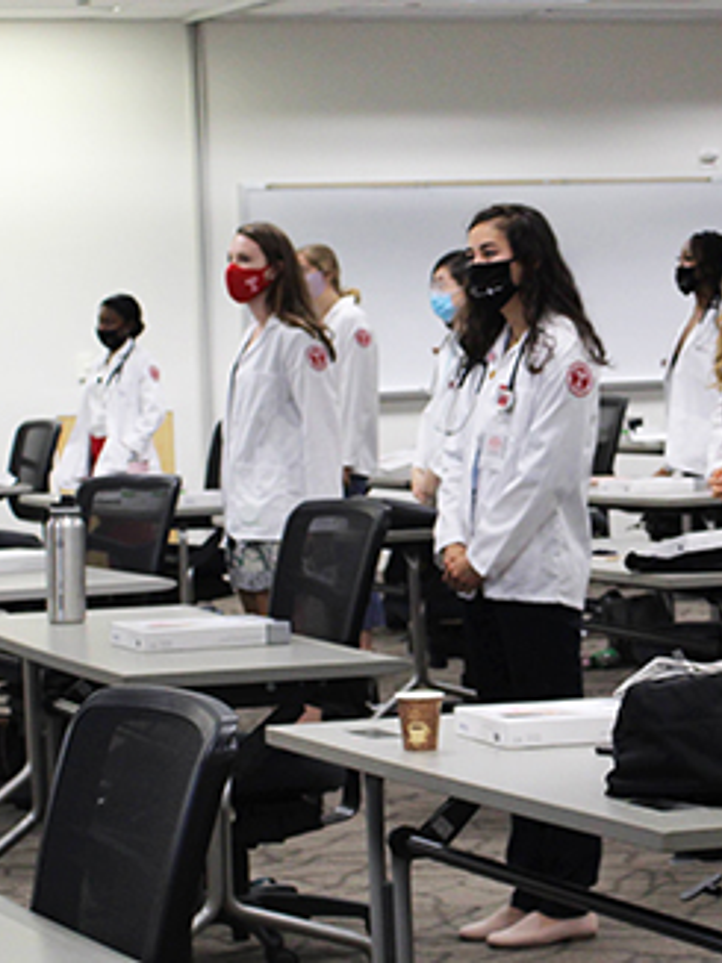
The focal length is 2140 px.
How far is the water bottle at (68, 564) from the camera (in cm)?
470.3
